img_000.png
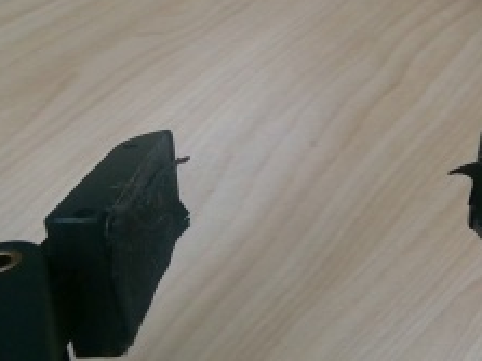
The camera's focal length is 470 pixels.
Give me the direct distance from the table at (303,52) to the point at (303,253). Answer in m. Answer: 0.131 metres
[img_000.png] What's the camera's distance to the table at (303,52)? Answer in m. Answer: 0.287 metres
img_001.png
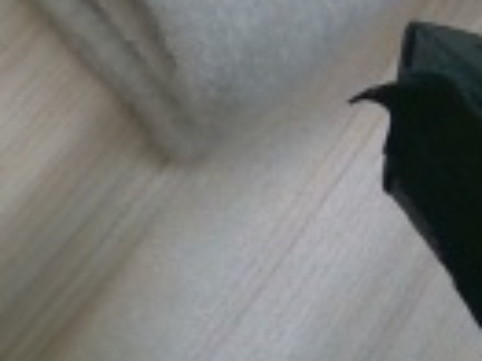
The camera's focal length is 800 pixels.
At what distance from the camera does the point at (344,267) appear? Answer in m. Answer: 0.169 metres
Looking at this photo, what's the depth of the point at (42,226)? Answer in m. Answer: 0.147 metres
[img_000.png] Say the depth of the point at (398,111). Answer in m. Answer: 0.271 metres
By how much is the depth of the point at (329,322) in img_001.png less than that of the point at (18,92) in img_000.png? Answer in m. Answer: 0.096 metres
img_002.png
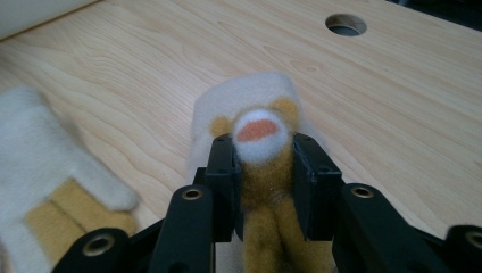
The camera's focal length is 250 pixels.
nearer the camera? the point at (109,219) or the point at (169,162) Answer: the point at (109,219)
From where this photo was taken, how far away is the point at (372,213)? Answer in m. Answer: 0.061 metres
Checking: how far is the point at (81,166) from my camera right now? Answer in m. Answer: 0.181 metres
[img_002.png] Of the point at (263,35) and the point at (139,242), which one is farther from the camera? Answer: the point at (263,35)
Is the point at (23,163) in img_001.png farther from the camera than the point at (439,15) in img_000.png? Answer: no
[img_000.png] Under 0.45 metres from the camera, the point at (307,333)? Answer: yes
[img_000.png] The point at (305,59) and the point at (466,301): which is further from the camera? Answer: the point at (305,59)
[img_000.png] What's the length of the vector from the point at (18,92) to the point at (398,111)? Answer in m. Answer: 0.212 metres
